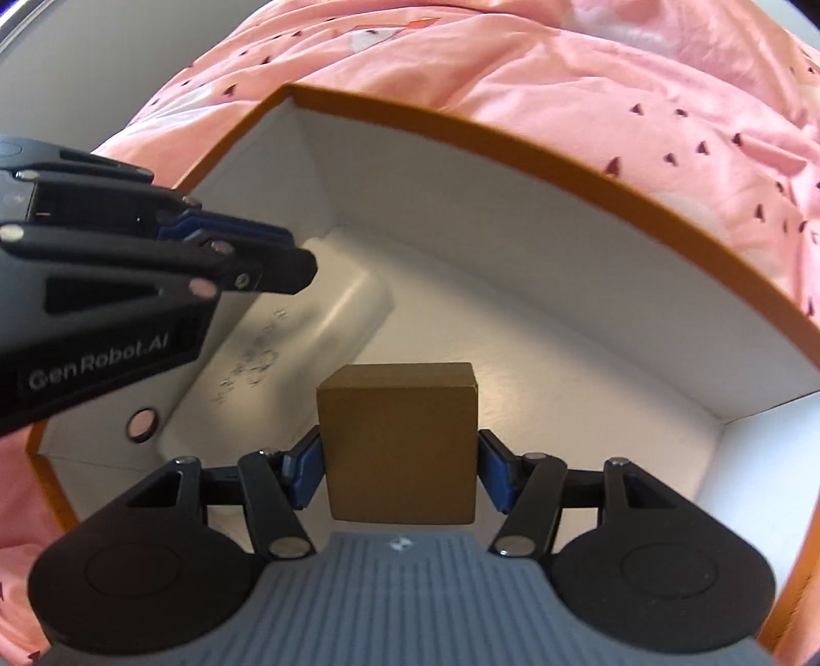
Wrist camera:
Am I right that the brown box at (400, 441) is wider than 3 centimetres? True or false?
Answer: True
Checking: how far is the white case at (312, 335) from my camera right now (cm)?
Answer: About 21 centimetres
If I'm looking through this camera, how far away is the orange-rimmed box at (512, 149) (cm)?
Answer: About 12 centimetres
